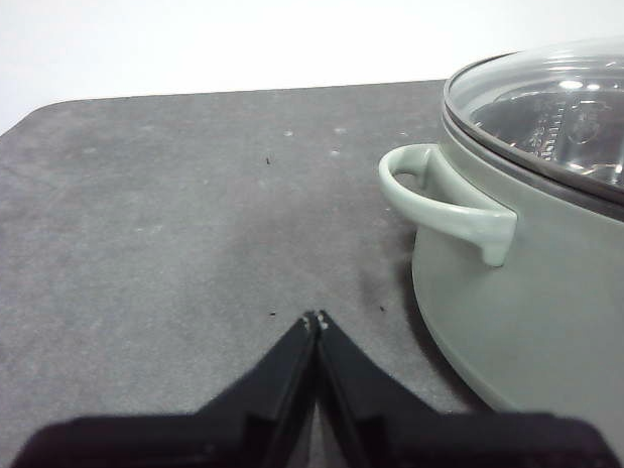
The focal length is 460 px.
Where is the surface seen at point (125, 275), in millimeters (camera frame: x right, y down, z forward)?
(-140, 31, 345)

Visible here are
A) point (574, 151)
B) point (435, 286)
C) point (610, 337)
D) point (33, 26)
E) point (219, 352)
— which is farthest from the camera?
point (33, 26)

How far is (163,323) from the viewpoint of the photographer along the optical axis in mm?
302

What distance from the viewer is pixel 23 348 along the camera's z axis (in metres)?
0.287

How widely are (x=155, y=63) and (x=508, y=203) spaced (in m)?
0.677

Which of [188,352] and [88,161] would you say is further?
[88,161]

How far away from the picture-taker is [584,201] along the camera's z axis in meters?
0.152

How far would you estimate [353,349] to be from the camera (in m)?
0.105

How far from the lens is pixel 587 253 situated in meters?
0.159

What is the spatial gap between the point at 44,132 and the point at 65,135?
37 mm

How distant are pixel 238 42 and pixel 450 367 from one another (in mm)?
616

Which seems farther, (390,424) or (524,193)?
(524,193)

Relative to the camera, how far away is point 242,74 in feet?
2.427

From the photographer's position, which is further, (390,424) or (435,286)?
(435,286)

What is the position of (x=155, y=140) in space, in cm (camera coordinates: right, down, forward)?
(-19.3, -11.6, 56.9)

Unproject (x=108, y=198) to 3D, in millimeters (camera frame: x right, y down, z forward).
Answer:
(-198, -35, 449)

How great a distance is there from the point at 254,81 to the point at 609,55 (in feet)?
1.812

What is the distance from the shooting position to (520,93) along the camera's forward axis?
286 mm

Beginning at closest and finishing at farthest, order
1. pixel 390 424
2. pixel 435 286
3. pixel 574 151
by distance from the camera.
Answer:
1. pixel 390 424
2. pixel 435 286
3. pixel 574 151

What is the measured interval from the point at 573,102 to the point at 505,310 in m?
0.174

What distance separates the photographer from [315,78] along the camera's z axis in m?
0.754

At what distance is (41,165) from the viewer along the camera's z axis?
517 mm

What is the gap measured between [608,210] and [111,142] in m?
0.555
